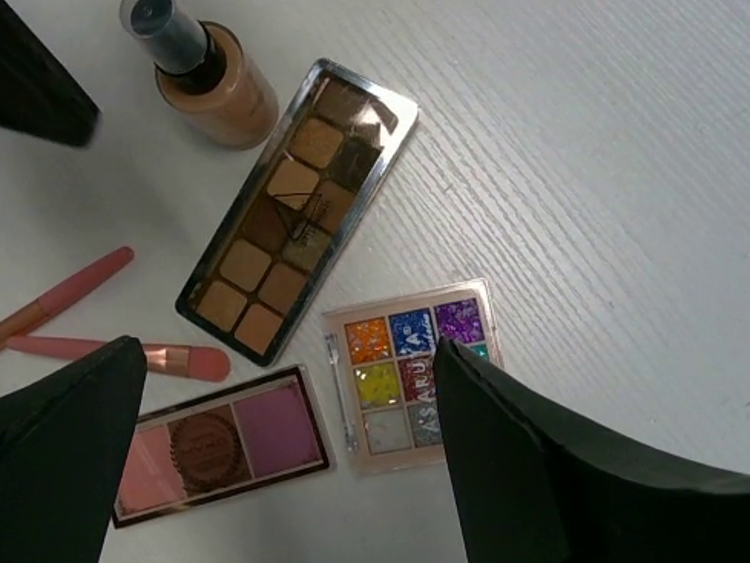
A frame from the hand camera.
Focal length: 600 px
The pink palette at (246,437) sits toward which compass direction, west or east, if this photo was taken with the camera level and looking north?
west

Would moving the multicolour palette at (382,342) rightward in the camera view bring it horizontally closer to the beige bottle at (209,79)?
no

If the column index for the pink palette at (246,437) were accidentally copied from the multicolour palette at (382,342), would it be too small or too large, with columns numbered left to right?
too large

